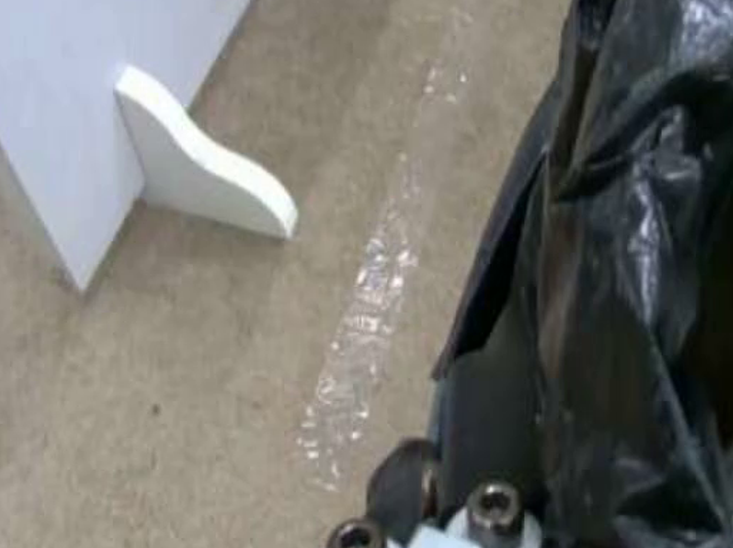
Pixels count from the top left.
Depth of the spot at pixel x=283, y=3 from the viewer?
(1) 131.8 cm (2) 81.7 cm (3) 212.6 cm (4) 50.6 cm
2
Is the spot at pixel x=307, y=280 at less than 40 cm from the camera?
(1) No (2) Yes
1
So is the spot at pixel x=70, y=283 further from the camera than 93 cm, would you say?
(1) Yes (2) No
2
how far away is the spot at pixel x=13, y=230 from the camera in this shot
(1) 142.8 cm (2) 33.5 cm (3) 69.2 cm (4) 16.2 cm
3
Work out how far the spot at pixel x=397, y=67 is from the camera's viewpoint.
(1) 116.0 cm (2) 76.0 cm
2
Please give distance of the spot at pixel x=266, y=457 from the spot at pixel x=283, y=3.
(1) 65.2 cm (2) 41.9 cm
2
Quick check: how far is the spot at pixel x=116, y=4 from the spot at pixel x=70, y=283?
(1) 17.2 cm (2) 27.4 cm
1
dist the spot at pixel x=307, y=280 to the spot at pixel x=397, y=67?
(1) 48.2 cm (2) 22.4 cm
2
